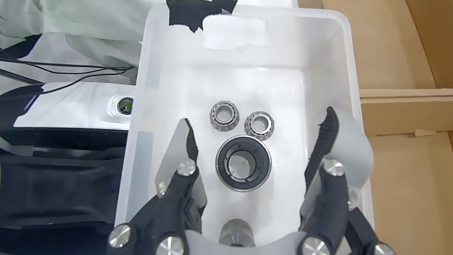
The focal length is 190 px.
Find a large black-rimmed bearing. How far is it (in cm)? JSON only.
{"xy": [243, 151], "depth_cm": 19.5}
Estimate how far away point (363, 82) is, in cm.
27.5
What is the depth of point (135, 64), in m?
0.65
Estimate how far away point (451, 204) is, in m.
0.24
